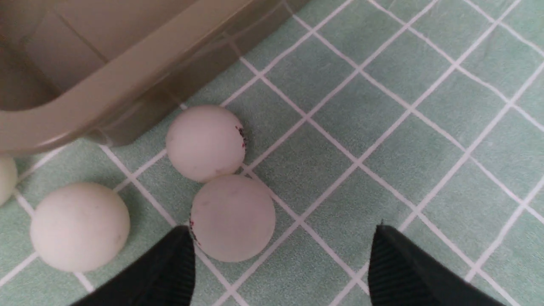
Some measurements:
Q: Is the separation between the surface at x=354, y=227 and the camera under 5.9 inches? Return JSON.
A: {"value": false}
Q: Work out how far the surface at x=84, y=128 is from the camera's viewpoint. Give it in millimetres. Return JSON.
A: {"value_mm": 120}
